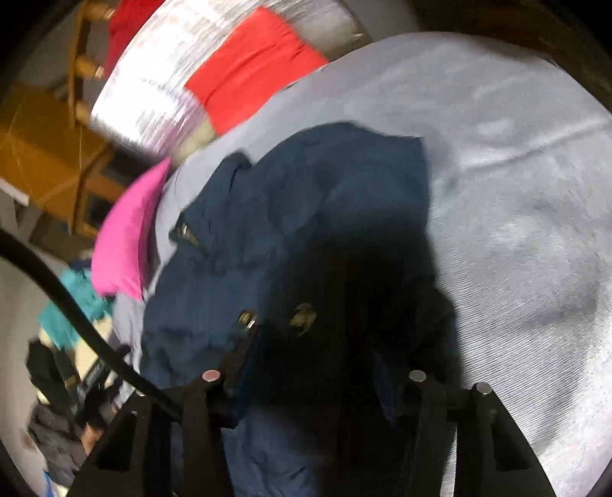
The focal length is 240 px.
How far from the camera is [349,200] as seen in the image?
138 millimetres

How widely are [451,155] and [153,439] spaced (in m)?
0.238

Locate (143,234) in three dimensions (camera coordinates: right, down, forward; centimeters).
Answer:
(-44.1, -9.2, 50.3)

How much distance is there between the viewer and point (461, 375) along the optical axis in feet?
0.325

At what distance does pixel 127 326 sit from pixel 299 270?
0.759m

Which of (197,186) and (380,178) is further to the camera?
(197,186)

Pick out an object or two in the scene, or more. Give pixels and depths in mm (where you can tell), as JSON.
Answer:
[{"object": "black cable", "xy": [57, 283]}, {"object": "jacket", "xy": [306, 199], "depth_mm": 176}]

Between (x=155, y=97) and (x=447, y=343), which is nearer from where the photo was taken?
(x=447, y=343)

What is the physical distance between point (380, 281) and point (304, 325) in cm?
4.9

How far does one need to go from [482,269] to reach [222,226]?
275mm

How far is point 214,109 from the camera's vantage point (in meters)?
0.571

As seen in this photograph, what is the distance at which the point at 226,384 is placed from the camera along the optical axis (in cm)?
7.3

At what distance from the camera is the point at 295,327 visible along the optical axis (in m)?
0.134

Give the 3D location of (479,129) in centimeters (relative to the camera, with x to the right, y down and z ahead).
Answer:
(14.5, -12.0, 13.5)

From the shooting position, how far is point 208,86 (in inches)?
21.14

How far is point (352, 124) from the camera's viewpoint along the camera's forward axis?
189mm

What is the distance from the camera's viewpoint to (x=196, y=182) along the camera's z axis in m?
0.506

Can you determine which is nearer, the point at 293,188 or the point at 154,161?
the point at 293,188
